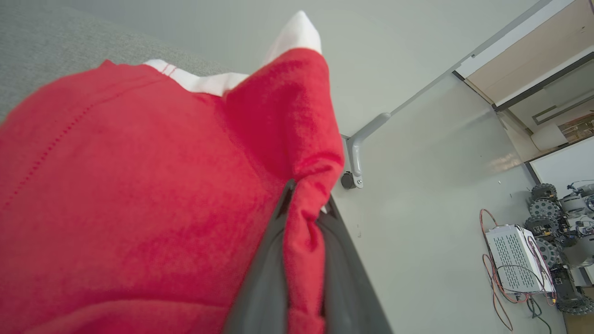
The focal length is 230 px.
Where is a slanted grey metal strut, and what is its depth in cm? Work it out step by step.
Position in the image: (351, 180)
Edges: (343, 186), (368, 122)
Apparent size = sqrt((368 - 343)^2 + (186 - 122)^2) = 69 px
Physical size: about 25.4 cm
Depth = focal length * physical size / apparent size = 230 * 25.4 / 69 = 84.7 cm
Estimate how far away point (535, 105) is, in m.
3.06
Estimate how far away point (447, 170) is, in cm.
143.1
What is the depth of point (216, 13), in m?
0.45
